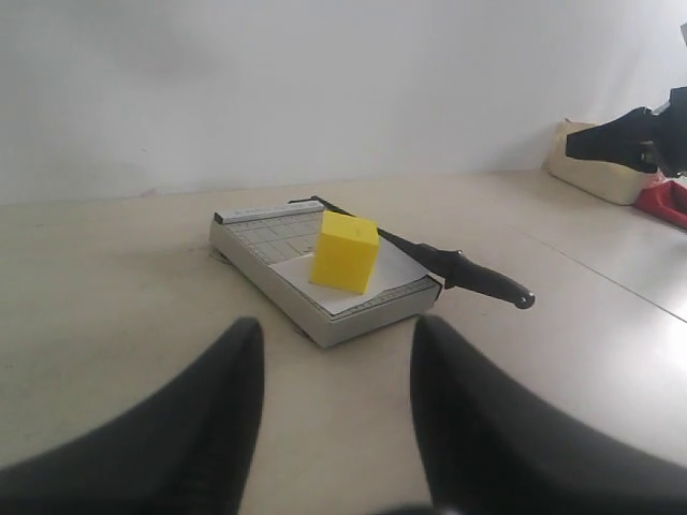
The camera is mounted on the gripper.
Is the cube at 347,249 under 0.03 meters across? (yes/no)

no

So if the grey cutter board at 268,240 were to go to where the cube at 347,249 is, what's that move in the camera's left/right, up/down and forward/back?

right: 0.090 meters / down: 0.008 meters / back: 0.078 meters

